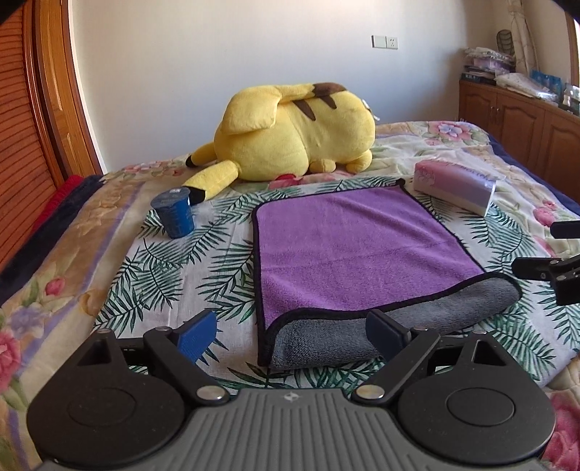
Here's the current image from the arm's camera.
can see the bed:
yes
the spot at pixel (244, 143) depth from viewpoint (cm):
53
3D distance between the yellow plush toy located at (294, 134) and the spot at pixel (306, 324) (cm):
46
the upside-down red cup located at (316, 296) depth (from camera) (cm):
not in this picture
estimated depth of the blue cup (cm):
39
